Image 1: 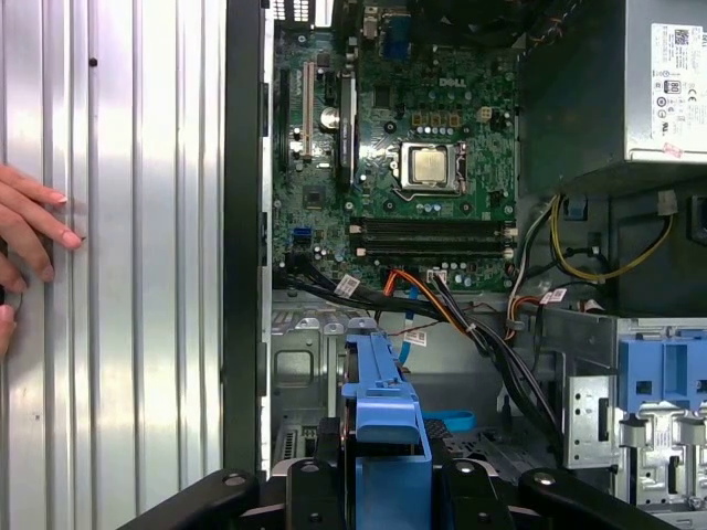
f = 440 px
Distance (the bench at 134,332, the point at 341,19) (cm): 34.4
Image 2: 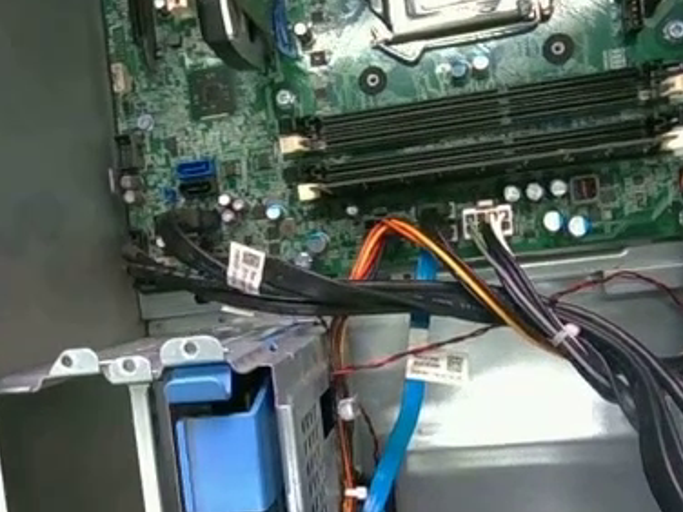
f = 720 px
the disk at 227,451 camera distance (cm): 18.3
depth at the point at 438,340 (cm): 27.7
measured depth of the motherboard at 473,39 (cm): 31.2
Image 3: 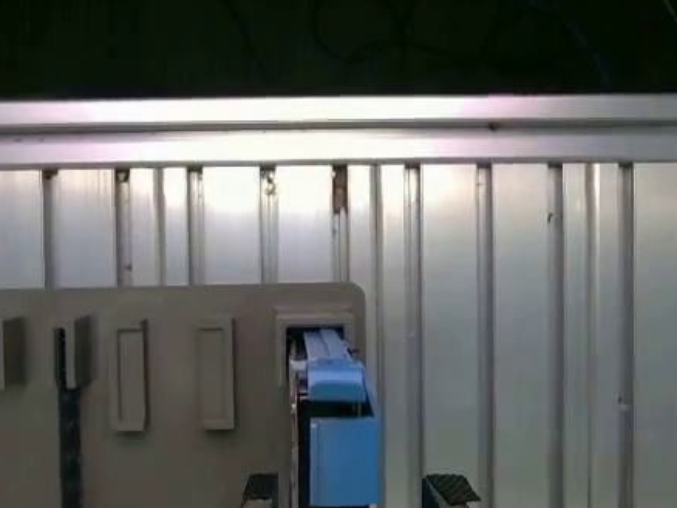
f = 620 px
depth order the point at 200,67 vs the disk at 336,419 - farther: point at 200,67
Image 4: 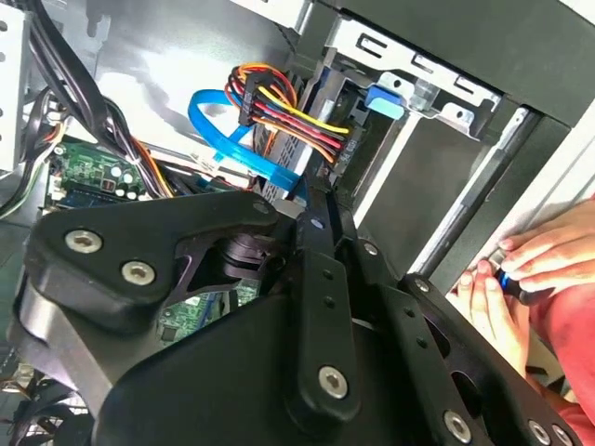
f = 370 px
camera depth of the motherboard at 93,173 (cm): 29.9
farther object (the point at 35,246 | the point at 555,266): point at 555,266
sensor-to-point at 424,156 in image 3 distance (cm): 34.2
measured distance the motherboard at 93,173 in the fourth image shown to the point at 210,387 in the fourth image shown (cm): 28.9
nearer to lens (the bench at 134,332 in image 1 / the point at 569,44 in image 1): point at 569,44 in image 1
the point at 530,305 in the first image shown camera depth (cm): 39.3
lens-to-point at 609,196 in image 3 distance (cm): 34.8
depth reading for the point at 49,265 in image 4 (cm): 6.5
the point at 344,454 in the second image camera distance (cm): 26.3
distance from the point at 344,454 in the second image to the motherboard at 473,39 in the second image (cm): 17.8
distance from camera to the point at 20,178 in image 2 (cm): 24.7
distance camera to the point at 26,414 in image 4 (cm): 31.6
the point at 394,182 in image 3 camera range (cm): 34.2
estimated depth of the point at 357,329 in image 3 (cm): 33.3
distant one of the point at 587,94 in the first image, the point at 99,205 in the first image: point at 99,205 in the first image
